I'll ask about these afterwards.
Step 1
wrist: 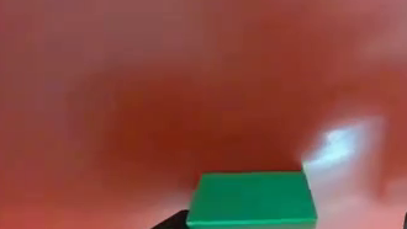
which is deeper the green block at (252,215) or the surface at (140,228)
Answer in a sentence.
Between the green block at (252,215) and the surface at (140,228), the one lying at greater depth is the surface at (140,228).

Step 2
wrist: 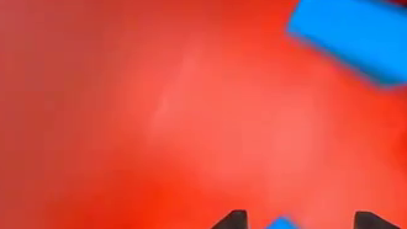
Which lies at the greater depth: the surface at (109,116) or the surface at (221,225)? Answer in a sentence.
Between the surface at (221,225) and the surface at (109,116), the one that lies farther from the camera is the surface at (109,116).

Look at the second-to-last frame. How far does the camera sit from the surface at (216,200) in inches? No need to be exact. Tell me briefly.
The scene depth at the surface at (216,200) is 4 inches.

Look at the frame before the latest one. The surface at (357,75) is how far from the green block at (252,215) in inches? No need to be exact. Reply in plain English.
Straight-line distance, the green block at (252,215) to the surface at (357,75): 2 inches.

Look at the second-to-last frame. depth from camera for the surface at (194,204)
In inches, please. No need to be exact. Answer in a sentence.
The surface at (194,204) has a depth from the camera of 4 inches.

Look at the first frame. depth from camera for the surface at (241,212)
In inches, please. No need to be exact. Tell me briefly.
The surface at (241,212) sits 4 inches from the camera.

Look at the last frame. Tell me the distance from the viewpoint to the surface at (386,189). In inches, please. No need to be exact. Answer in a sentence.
The estimated depth of the surface at (386,189) from the camera is 8 inches.

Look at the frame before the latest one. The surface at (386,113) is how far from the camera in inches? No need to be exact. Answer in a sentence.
From where the picture was taken, the surface at (386,113) is about 4 inches away.

